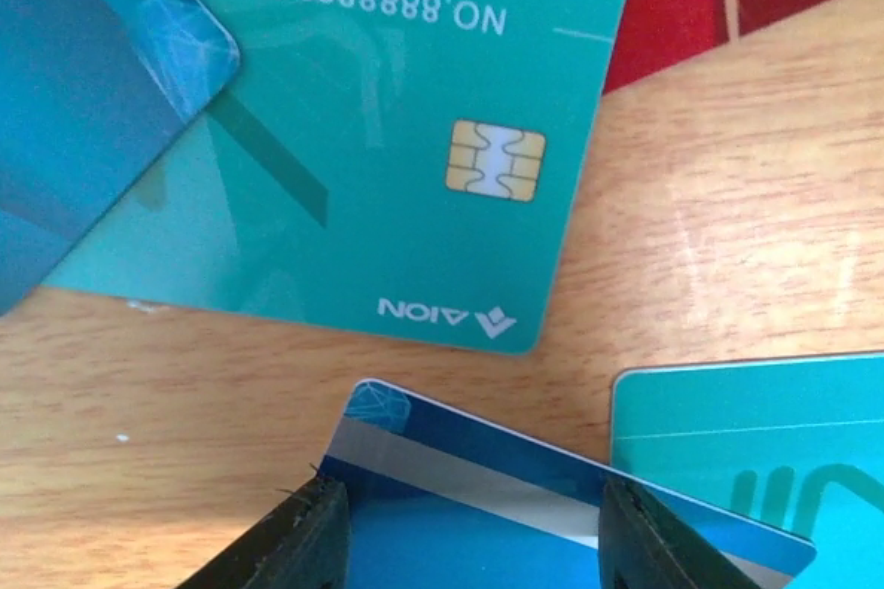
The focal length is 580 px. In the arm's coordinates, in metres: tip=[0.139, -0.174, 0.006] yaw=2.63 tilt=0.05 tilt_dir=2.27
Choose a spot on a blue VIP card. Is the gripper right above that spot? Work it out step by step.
Blue VIP card: pixel (112, 57)
Going straight down, the gripper lands at: (473, 506)
Offset right in the picture ≈ -0.041 m
Offset up in the picture ≈ 0.069 m
Picture right, in the arm's axes = (cos(yaw), sin(yaw)) = (cos(2.63), sin(2.63)) = (-0.872, 0.490)
Picture up, in the arm's axes = (-sin(yaw), cos(yaw)) = (-0.490, -0.872)
Move = offset right × picture right + offset up × picture up = -0.041 × (-0.872, 0.490) + 0.069 × (-0.490, -0.872) = (0.002, -0.080) m
Target = tip + move = (0.139, -0.174) + (0.002, -0.080) = (0.141, -0.254) m
Length of the move = √(0.002² + (-0.080)²) = 0.080 m
Lined up (within 0.02 m)? 0.080 ≥ 0.02, so no
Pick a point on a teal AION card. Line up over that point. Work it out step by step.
Teal AION card: pixel (823, 448)
Going straight down, the gripper lands at: (473, 506)
Offset right in the picture ≈ 0.055 m
Offset up in the picture ≈ 0.012 m
Picture right, in the arm's axes = (cos(yaw), sin(yaw)) = (cos(2.63), sin(2.63)) = (-0.872, 0.490)
Picture up, in the arm's axes = (-sin(yaw), cos(yaw)) = (-0.490, -0.872)
Move = offset right × picture right + offset up × picture up = 0.055 × (-0.872, 0.490) + 0.012 × (-0.490, -0.872) = (-0.054, 0.016) m
Target = tip + move = (0.139, -0.174) + (-0.054, 0.016) = (0.085, -0.158) m
Length of the move = √((-0.054)² + 0.016²) = 0.056 m
Lined up already (within 0.02 m)? 0.056 ≥ 0.02, so no
